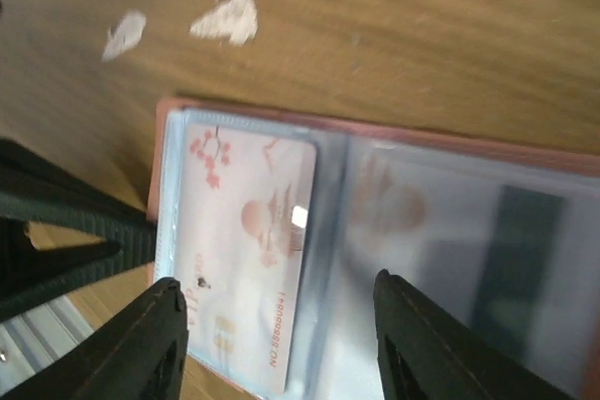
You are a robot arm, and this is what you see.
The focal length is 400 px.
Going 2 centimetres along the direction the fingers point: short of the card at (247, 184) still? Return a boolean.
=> True
